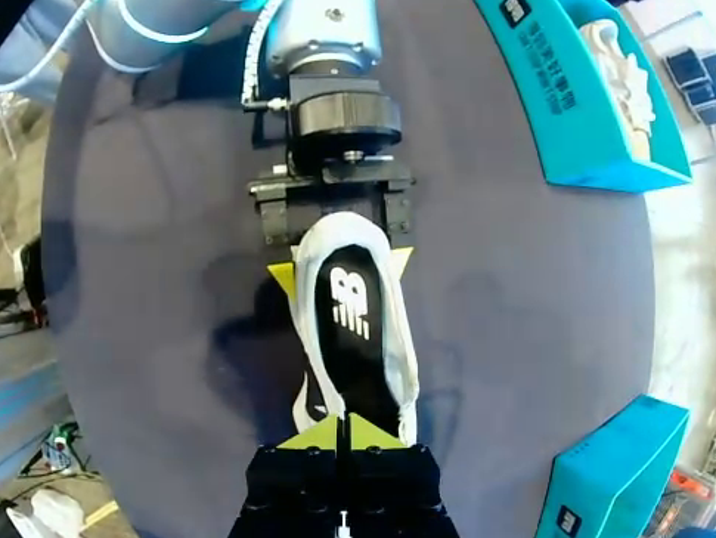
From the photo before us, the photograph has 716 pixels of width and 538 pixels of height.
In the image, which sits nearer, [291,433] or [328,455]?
[328,455]

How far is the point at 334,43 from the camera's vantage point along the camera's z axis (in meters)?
0.186

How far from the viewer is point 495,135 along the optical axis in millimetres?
335

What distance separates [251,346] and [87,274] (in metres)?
0.207

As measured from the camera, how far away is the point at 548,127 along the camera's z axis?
1.040ft

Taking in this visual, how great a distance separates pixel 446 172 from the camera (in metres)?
0.320

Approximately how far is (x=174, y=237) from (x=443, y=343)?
0.295m

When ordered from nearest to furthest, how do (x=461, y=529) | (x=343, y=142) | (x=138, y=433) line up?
1. (x=343, y=142)
2. (x=138, y=433)
3. (x=461, y=529)

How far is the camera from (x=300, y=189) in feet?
0.950

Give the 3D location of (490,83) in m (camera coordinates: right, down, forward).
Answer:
(0.179, -0.255, 0.339)

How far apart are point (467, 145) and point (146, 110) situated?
1.209ft

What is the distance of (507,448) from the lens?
329 millimetres

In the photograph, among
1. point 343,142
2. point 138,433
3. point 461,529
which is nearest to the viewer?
point 343,142

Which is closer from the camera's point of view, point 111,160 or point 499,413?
point 111,160

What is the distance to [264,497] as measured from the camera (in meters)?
0.060

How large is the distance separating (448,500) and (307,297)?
336mm

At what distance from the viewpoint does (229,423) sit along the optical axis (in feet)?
0.879

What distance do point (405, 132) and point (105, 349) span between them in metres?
0.400

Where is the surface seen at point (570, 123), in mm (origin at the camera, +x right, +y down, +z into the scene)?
(254, -181, 279)

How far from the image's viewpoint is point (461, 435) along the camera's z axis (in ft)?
1.038

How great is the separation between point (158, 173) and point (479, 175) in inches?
13.64

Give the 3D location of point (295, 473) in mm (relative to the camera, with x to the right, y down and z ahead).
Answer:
(-16, 55, 70)

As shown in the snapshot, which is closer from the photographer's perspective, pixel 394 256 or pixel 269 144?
pixel 394 256
